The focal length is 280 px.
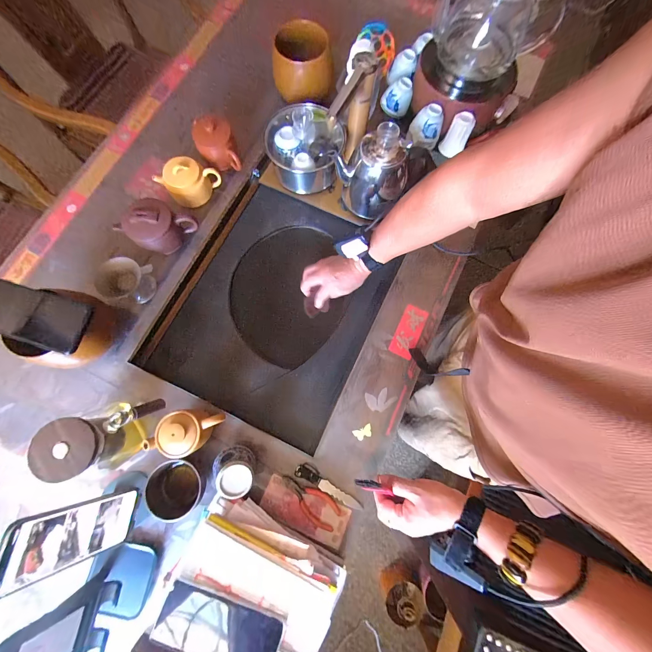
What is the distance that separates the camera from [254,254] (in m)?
0.632

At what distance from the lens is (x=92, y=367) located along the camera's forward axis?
0.536 metres

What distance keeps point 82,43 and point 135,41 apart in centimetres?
27.0

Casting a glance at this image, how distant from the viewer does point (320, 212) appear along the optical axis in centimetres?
63.9

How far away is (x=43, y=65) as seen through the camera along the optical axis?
1.083m

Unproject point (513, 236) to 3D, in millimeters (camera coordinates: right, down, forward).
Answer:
(378, -182, 564)

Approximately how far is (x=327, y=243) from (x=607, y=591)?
2.118 feet

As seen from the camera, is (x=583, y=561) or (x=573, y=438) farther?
(x=583, y=561)

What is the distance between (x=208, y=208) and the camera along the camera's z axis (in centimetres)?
63.0

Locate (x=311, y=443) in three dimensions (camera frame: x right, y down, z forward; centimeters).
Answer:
(-2.7, 21.8, 51.7)

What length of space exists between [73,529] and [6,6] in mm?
1583

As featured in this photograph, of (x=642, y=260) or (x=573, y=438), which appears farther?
(x=573, y=438)

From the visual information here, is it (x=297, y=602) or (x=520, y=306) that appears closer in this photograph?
(x=520, y=306)

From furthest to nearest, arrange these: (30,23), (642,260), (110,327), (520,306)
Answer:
(30,23) > (110,327) > (520,306) > (642,260)

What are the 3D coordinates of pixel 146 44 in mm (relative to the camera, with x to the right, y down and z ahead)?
(-835, -1306, 1296)

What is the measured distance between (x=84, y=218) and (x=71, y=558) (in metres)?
0.618

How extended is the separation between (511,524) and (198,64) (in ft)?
3.771

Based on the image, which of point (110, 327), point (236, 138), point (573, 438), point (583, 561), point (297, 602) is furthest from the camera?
point (236, 138)

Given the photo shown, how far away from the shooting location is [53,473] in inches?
14.68

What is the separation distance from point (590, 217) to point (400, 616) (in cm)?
135.3

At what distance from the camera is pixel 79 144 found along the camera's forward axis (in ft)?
3.599

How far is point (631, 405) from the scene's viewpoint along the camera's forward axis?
18.0 cm

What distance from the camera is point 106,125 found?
0.866 m
